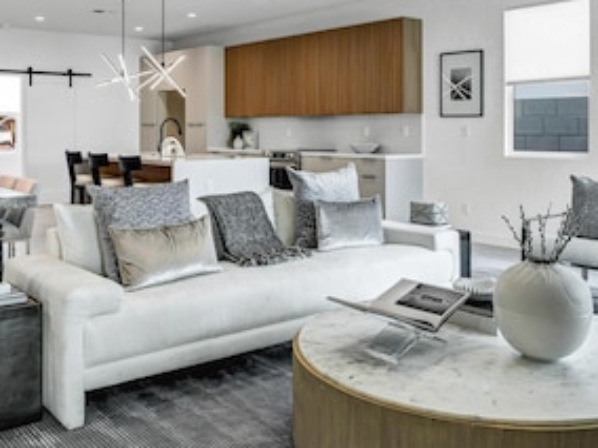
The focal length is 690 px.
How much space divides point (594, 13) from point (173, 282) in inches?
189

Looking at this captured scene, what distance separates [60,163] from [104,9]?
10.1 feet

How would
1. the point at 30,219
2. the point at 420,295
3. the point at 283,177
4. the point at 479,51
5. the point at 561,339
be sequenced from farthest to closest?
the point at 283,177 > the point at 479,51 > the point at 30,219 > the point at 420,295 > the point at 561,339

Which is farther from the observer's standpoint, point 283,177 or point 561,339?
point 283,177

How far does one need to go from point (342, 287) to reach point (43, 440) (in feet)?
5.48

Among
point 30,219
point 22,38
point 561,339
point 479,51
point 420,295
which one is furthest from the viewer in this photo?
point 22,38

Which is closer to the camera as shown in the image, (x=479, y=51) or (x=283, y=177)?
(x=479, y=51)

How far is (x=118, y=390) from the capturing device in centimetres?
327

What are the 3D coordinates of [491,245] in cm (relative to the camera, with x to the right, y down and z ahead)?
(197, 19, 708)

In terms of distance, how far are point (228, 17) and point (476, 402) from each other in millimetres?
8009

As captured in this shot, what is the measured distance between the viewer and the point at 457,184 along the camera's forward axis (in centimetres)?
742

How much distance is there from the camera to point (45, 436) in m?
2.82

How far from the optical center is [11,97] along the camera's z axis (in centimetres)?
1023

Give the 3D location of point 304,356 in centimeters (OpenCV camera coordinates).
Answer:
(2, 47, 257)

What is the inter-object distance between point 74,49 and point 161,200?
799cm

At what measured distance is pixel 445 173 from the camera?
297 inches

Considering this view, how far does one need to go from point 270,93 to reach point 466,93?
302 centimetres

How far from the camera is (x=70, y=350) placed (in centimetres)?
282

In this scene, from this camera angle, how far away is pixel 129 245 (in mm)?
3291

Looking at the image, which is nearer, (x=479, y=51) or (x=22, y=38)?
(x=479, y=51)

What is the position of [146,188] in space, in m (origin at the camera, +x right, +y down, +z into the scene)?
(-0.81, -0.20, 3.64)

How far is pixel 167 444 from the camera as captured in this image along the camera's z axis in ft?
9.01

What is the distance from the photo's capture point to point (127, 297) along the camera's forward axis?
3.11 meters
